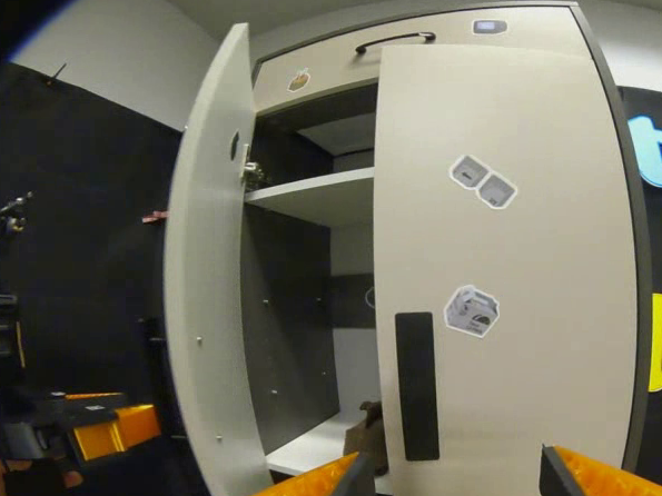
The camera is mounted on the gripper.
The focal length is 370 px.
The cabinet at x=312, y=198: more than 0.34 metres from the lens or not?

Yep

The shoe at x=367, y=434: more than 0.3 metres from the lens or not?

Yep

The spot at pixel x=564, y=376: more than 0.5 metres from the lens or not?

Nope

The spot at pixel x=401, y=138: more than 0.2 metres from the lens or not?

Yep

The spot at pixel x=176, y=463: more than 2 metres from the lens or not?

Nope

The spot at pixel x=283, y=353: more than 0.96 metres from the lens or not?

Nope

